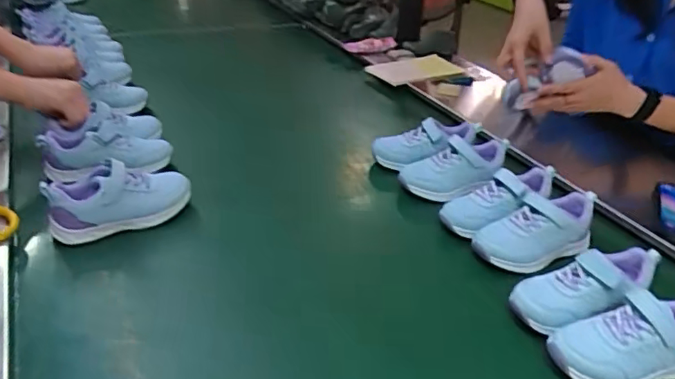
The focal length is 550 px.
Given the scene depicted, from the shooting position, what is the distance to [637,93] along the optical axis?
3.194ft

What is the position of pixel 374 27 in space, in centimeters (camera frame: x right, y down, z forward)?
(9.9, -43.4, 146.9)

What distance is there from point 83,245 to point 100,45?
2.295 feet

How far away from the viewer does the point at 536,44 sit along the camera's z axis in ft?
3.17

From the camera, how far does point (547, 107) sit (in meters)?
0.99

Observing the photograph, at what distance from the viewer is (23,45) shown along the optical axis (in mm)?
958

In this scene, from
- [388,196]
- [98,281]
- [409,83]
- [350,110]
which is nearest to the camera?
[98,281]

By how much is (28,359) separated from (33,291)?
105 millimetres

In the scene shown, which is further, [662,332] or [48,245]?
[48,245]

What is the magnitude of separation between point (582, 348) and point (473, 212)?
0.25 metres

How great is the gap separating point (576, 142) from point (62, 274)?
0.94 metres

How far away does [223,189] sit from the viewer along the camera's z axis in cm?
187.2

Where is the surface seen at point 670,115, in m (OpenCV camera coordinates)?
(0.601, -0.133, 0.990)

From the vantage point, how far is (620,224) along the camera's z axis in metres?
0.77

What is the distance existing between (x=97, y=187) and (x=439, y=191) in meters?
0.48

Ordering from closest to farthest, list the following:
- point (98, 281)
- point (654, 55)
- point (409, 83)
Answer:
point (98, 281) < point (654, 55) < point (409, 83)

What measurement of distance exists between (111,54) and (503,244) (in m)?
0.92

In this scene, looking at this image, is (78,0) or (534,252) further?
(78,0)

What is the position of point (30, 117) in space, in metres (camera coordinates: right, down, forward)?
(-0.501, -0.117, 0.895)

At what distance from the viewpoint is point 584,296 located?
601 millimetres

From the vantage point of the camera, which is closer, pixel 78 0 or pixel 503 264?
pixel 503 264

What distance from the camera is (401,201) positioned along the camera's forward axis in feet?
2.83

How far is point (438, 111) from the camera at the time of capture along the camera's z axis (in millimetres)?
1130
